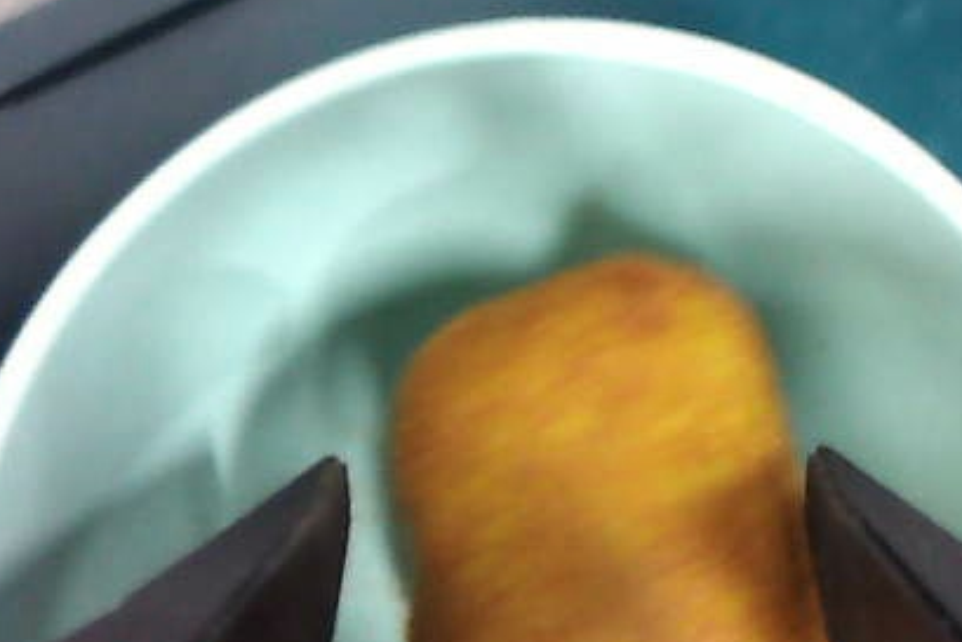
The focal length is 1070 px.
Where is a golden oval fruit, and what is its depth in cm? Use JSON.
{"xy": [608, 520], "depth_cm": 11.6}
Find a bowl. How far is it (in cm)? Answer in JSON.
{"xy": [518, 168], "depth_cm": 14.7}
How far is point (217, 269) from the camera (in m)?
0.128
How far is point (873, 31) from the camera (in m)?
0.181
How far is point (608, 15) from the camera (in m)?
0.175
